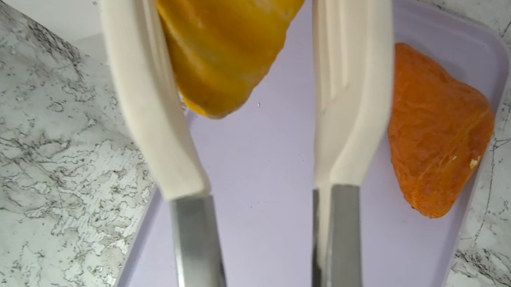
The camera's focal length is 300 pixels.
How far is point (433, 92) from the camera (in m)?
0.245
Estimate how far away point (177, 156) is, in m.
0.062
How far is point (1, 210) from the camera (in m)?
0.288
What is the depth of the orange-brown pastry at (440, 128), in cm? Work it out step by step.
Real span ~ 11.8 cm
Edges: (434, 217), (445, 71)
Span in the image = sqrt((445 - 434)**2 + (217 - 71)**2) = 146 px
Depth = focal length * real span / span in the image = 300 * 11.8 / 146 = 24.2 cm
